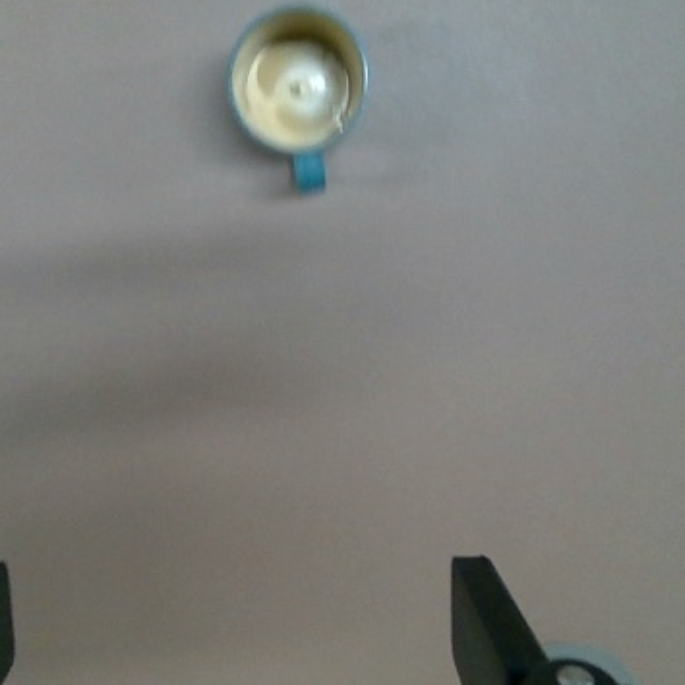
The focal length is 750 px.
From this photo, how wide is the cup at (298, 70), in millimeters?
A grasp on the cup at (298, 70) requires a jaw opening of about 92mm.
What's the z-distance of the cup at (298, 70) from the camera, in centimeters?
Relative to the camera, the cup at (298, 70) sits at a depth of 51.5cm.
